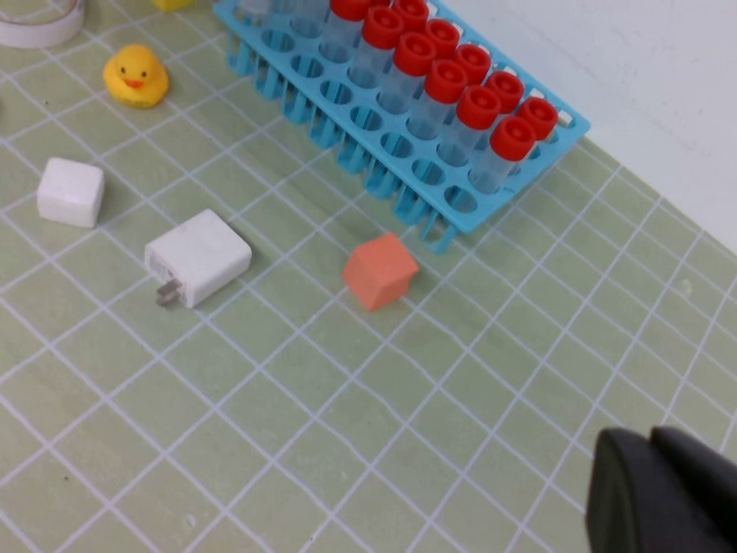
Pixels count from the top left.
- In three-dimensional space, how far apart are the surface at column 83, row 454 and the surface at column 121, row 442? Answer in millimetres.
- 20 mm
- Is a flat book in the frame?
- nope
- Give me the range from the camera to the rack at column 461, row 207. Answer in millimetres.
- 513 mm
